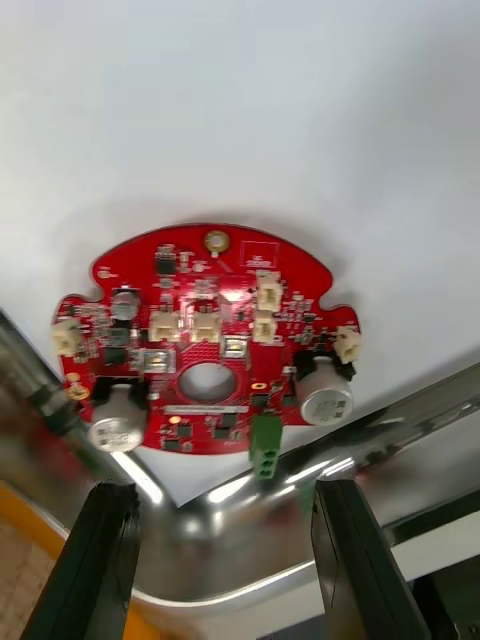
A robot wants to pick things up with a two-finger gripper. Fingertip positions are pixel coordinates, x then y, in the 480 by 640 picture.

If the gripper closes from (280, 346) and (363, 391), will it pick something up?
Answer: Yes

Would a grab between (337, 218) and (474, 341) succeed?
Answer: No

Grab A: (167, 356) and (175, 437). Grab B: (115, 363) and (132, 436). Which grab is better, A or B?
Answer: B

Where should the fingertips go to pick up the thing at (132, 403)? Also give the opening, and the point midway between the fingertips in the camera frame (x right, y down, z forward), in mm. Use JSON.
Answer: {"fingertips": [[106, 327], [124, 461]], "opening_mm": 59, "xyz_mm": [-36, 29, 123]}

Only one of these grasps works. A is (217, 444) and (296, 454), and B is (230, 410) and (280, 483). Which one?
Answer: A

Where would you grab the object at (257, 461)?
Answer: [[218, 433], [305, 442]]

